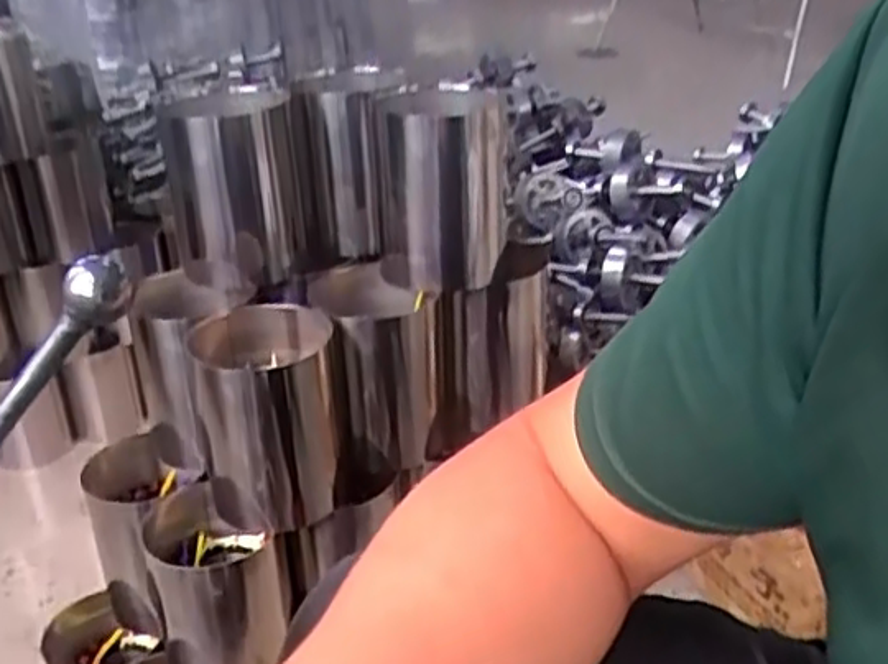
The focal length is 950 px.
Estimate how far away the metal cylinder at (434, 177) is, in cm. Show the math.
Edge pixels: (435, 87), (441, 291)
Real span: about 19.1 cm
Span in pixels = sqrt((441 - 435)^2 + (291 - 87)^2) = 204 px
Depth = focal length * real span / span in pixels = 950 * 19.1 / 204 = 88.9 cm
